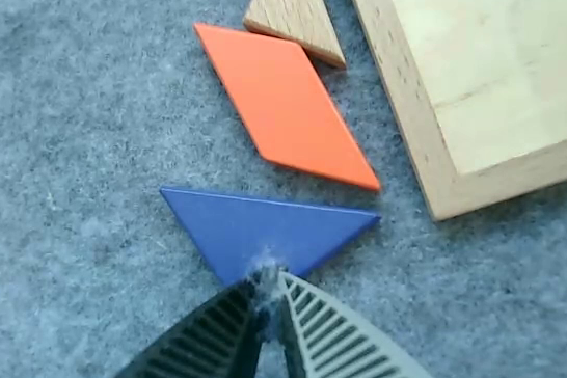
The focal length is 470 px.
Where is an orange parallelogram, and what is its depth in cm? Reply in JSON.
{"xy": [297, 129], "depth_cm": 13.4}
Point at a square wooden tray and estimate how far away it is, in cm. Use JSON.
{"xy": [497, 54], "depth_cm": 13.0}
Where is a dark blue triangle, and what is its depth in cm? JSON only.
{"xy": [242, 235], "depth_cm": 13.4}
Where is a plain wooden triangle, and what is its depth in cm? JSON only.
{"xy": [286, 9], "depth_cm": 13.8}
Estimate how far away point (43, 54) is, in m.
0.16
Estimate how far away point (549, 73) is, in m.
0.13
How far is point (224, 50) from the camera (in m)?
0.14
